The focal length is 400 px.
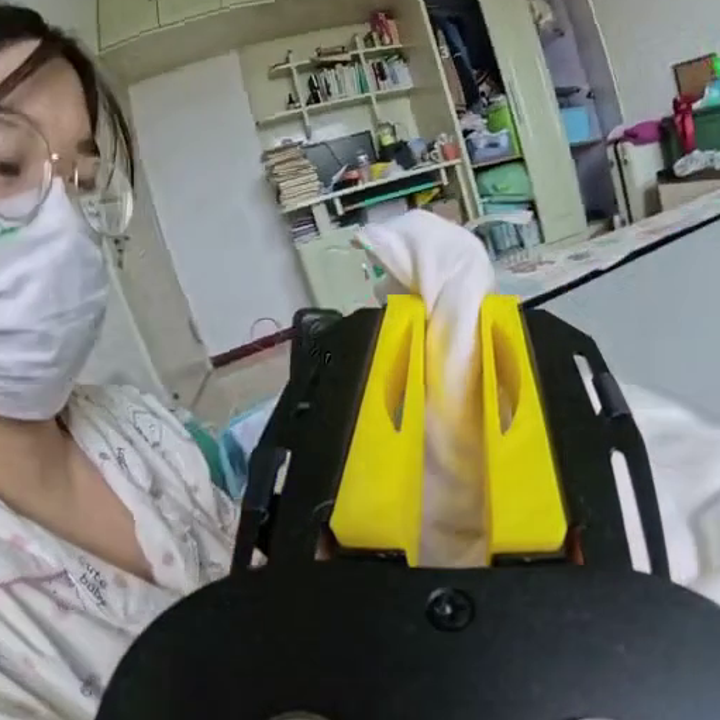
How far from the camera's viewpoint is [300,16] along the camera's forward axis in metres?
2.459

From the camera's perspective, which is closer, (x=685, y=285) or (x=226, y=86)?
(x=685, y=285)

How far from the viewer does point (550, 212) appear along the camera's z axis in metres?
2.830

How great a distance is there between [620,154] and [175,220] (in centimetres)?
358.1

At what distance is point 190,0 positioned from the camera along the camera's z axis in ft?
6.736

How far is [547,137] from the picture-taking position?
2.638 m

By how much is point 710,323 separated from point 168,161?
12.126 ft

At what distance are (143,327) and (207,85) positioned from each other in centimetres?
210.1

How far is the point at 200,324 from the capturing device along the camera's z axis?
3462mm

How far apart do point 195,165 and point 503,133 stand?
101.01 inches

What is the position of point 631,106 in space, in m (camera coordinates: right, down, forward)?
(2.106, -2.027, 2.245)

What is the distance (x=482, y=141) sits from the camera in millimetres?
2658

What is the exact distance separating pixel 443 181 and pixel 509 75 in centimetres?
104.5

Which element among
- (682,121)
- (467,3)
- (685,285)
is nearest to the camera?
(685,285)

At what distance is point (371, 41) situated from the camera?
2.735 m

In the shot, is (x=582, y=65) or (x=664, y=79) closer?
(x=664, y=79)

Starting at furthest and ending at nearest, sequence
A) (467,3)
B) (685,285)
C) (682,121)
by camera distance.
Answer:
(467,3)
(682,121)
(685,285)

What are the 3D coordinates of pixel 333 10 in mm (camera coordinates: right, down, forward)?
(-388, -2760, 2469)

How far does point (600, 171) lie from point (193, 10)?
3623 millimetres

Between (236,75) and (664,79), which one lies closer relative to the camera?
(664,79)

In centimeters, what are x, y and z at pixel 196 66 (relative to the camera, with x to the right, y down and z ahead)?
(-154.8, -237.3, 273.8)

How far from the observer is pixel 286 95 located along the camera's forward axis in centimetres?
289.5

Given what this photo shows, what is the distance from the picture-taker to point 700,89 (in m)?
1.605
